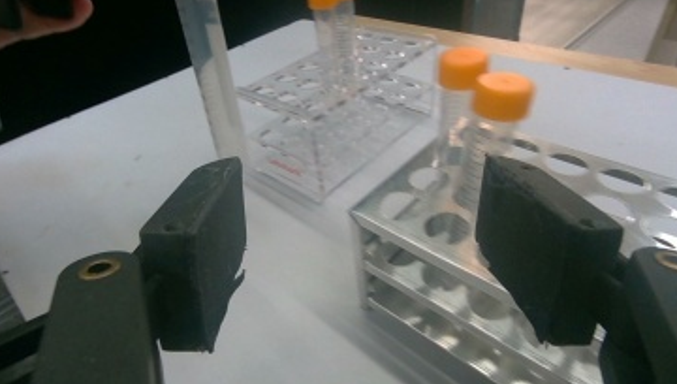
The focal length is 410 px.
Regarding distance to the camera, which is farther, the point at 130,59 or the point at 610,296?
the point at 130,59

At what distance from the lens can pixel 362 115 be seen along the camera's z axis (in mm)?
309

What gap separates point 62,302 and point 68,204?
1.077 feet

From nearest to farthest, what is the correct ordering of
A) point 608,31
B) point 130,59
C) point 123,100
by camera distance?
point 123,100 → point 130,59 → point 608,31

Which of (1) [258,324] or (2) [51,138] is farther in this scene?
(2) [51,138]

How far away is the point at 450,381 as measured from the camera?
196mm

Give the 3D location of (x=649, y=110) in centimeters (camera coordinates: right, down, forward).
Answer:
(27.0, -7.1, 35.6)

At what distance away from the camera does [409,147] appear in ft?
1.136

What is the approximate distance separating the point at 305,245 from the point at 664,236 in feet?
0.615

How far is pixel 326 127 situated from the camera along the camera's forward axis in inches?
11.08

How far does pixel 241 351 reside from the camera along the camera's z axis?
0.713 feet

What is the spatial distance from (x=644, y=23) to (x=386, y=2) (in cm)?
190.7

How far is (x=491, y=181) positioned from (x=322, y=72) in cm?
24.2

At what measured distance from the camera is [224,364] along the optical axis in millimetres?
212

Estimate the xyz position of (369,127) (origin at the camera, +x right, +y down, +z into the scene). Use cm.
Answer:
(2.4, -5.0, 31.8)

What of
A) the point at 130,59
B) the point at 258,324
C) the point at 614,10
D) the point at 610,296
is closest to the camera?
the point at 610,296

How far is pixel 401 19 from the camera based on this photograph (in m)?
1.367

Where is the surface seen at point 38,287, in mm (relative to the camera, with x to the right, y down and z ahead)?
(-199, 63, 267)

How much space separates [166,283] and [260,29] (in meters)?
1.040

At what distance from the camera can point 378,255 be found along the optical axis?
201 millimetres

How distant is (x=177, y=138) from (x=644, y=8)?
3087mm

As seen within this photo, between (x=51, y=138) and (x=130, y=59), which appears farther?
(x=130, y=59)

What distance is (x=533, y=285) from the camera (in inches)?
3.24
